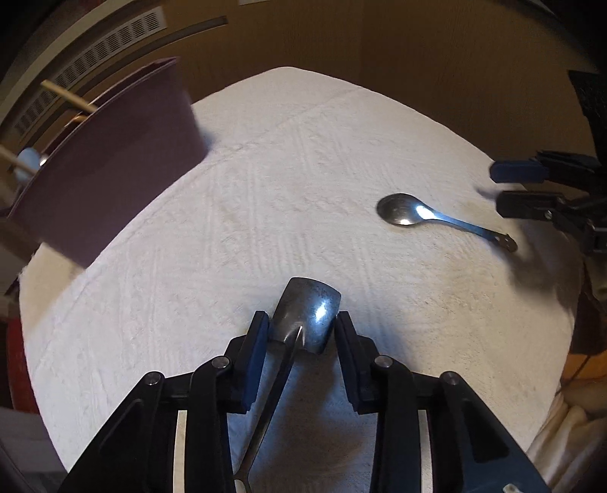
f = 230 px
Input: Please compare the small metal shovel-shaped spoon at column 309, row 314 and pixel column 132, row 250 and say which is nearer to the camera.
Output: The small metal shovel-shaped spoon at column 309, row 314.
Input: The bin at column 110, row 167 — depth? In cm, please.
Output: 12.4cm.
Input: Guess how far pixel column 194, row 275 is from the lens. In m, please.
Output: 0.145m.
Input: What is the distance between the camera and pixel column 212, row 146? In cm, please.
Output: 20.5cm.
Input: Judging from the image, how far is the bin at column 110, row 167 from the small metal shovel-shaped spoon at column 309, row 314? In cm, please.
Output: 18.2cm.
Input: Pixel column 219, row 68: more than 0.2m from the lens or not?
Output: Yes.
